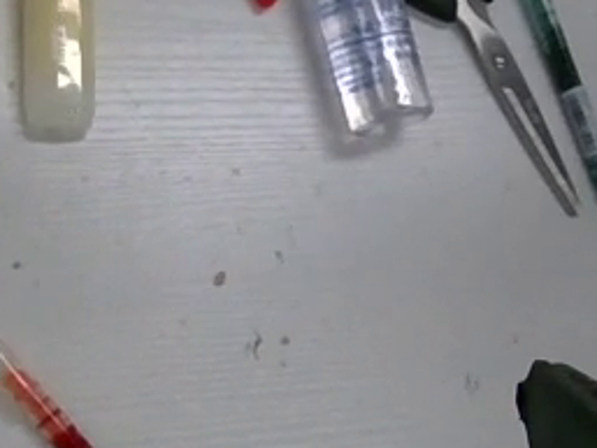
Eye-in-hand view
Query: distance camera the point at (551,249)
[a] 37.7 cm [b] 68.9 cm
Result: [a]
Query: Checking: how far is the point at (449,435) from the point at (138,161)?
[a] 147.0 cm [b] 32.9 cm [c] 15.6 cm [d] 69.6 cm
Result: [c]
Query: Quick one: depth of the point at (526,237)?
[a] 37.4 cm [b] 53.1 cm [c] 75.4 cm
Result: [a]
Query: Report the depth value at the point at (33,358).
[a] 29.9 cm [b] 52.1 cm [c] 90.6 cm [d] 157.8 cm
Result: [a]
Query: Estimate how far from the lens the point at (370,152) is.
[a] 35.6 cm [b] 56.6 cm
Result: [a]
